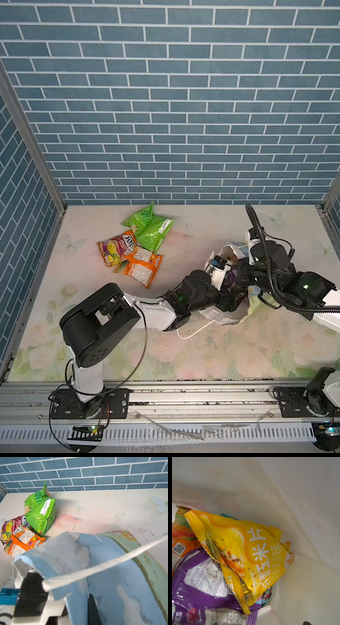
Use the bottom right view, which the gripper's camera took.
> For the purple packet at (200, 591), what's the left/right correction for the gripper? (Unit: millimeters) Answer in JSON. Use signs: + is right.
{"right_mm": -67}
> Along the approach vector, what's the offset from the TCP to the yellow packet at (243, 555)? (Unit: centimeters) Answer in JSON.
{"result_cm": 6.0}
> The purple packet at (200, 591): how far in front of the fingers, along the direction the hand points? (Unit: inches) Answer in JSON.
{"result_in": 1.4}
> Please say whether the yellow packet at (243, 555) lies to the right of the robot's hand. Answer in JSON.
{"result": false}
